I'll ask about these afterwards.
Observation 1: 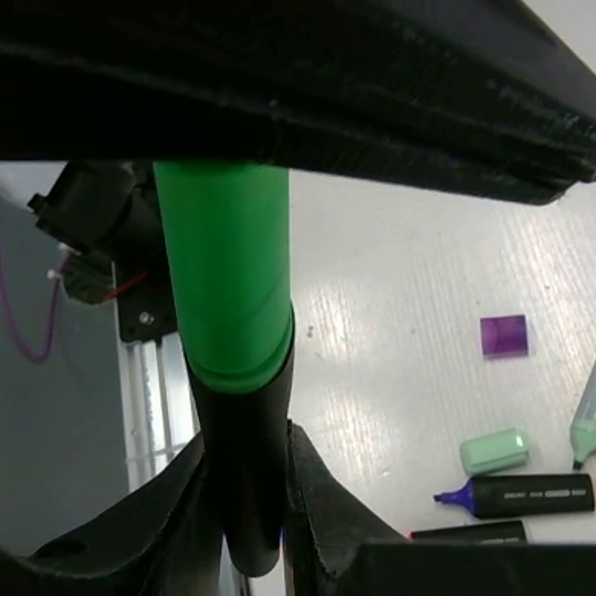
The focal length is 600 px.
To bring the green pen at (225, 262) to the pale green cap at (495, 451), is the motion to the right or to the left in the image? Right.
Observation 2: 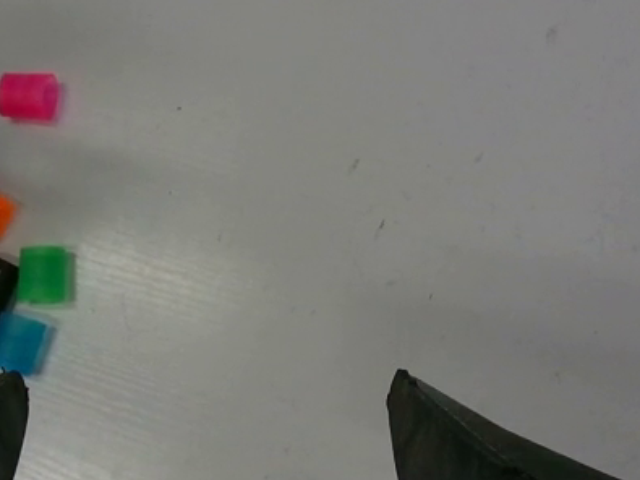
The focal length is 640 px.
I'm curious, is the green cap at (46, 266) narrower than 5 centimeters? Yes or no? Yes.
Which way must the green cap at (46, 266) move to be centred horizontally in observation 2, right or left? Right.
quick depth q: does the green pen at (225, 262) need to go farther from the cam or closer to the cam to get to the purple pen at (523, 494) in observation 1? Farther.
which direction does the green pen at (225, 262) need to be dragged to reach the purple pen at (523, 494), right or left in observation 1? Right.
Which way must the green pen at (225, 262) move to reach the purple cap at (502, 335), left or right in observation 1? Right.
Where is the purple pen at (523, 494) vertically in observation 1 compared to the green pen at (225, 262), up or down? Down.
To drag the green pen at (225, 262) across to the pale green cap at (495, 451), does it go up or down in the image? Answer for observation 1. Down.
